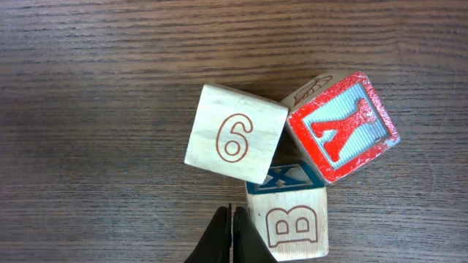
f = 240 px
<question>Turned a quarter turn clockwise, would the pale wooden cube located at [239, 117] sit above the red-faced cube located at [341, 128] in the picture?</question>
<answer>yes</answer>
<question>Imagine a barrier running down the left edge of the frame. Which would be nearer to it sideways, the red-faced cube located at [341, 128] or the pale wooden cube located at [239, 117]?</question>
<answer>the pale wooden cube</answer>
